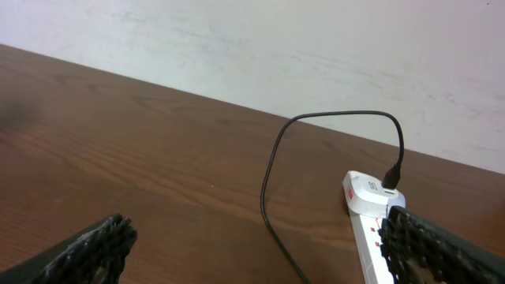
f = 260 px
1. On which side, left or right, of the fingers is the power strip?
a) left
b) right
b
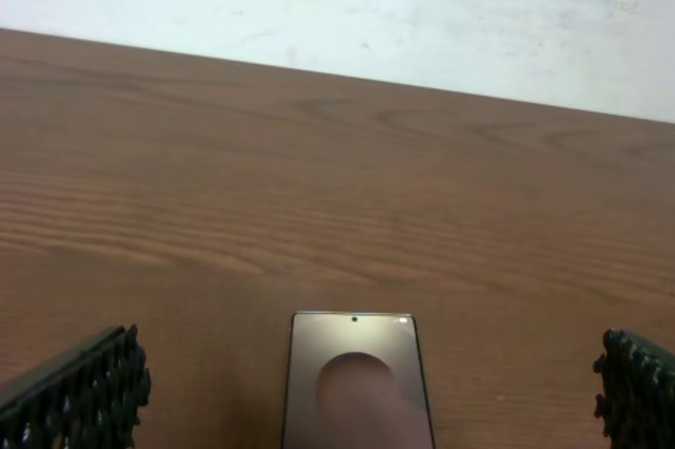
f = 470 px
2. On which side, left or right, of the fingers is the phone?
a) left
b) right
a
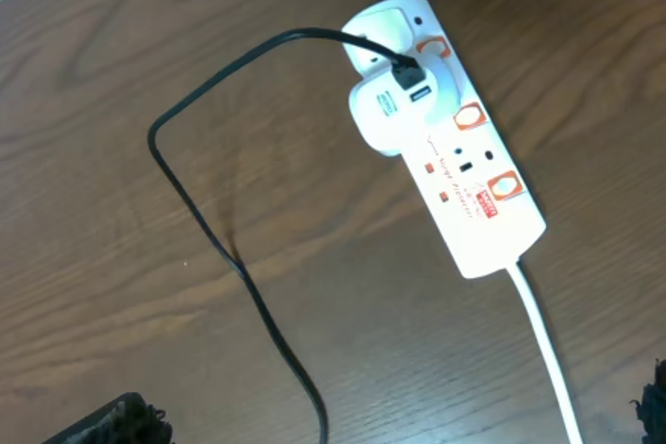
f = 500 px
3. On which side, left or right, of the fingers is the white adapter block?
a) right
b) left
a
